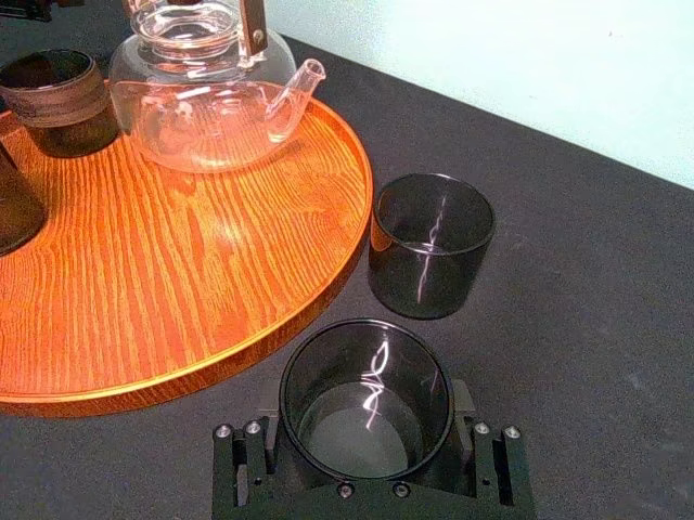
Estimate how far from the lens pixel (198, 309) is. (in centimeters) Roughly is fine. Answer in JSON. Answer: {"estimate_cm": 25}
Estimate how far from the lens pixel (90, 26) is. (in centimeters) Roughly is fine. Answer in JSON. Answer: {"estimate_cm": 54}
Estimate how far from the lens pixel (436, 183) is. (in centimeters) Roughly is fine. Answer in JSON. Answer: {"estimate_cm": 26}
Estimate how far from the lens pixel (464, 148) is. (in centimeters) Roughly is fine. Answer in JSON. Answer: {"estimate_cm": 37}
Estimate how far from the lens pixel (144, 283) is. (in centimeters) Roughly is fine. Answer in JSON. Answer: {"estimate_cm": 26}
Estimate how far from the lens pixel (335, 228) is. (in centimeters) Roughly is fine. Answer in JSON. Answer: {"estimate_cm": 30}
